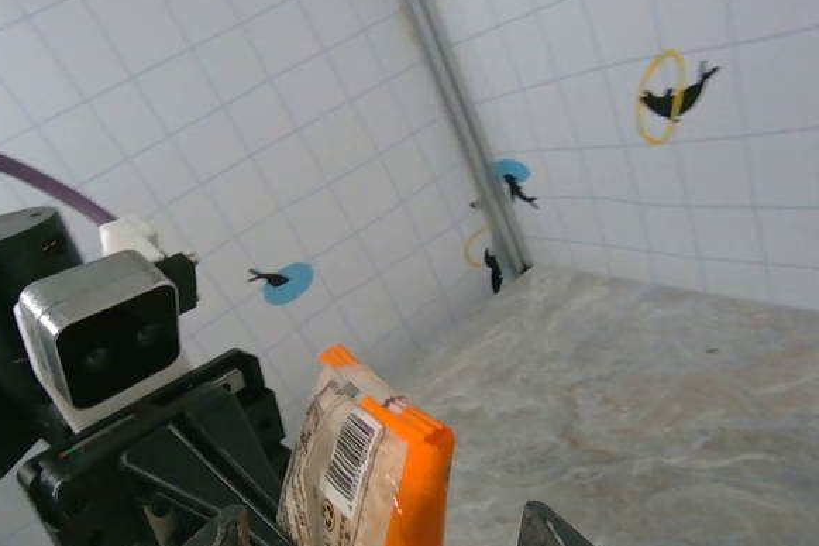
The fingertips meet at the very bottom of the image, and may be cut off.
| gripper advance to level with the packet seen at 368,542 | 0.02 m. |
